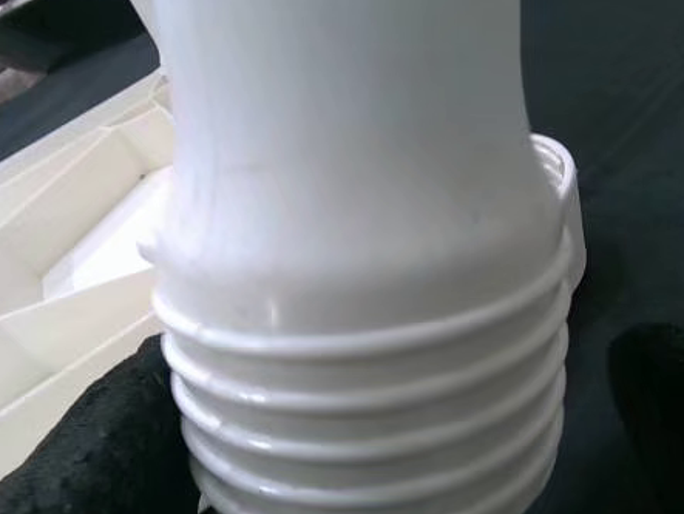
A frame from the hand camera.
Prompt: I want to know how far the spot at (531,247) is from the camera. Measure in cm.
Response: ~6.5 cm.

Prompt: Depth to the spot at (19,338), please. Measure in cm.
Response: ~20.7 cm.

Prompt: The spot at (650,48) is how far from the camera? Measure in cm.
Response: ~24.3 cm.

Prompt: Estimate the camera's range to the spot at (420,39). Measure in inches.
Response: ~2.4 in.

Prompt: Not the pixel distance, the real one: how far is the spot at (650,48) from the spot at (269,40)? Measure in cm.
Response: ~23.0 cm.

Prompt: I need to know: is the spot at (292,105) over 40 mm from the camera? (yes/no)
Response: Yes.

